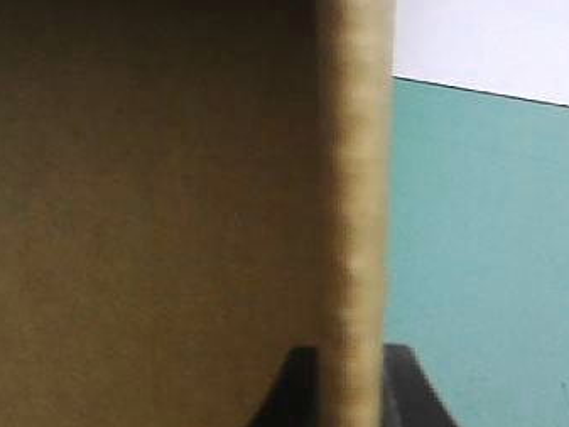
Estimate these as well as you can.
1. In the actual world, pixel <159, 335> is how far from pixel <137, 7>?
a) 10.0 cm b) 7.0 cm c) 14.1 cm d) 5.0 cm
b
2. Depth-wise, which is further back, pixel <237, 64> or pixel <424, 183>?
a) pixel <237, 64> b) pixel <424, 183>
b
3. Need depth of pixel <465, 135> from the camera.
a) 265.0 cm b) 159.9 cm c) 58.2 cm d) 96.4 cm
c
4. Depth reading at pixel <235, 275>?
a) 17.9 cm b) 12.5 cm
a
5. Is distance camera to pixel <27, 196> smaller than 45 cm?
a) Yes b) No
a
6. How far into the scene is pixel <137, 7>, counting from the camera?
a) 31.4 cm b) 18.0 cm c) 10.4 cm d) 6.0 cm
b
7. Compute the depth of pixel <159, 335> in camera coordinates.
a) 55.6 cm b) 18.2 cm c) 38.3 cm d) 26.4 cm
b
